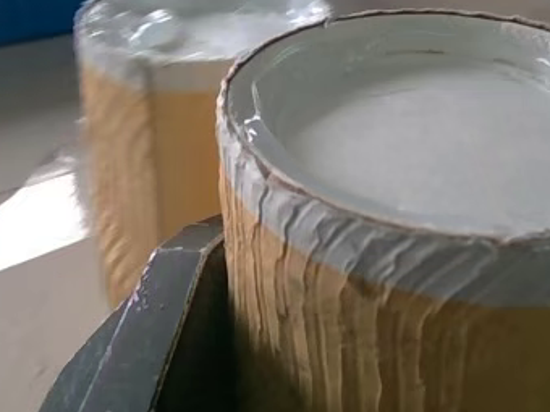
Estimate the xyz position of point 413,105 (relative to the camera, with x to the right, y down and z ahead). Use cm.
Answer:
(1.7, -1.3, 7.8)

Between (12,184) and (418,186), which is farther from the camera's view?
(12,184)

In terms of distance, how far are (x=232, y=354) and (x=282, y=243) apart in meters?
0.022

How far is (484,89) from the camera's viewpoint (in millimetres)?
80

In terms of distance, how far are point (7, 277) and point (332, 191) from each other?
0.158 m

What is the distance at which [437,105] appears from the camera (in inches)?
3.06

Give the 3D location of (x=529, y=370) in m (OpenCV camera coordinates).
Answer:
(0.023, 0.015, 0.056)

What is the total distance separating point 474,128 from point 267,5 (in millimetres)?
69

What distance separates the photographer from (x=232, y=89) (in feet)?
0.238

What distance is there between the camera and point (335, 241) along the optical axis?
58mm

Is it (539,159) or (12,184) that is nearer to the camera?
(539,159)

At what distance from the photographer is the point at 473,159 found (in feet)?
0.225

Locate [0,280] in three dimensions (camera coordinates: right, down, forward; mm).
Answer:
(-77, 21, 193)

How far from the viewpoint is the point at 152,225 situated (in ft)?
0.401

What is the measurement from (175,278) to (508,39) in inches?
2.16

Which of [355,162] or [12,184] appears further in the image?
[12,184]

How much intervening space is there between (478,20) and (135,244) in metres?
0.076

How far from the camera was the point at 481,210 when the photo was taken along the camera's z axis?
59mm

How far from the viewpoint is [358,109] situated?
0.077 m

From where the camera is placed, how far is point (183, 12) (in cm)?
12.7
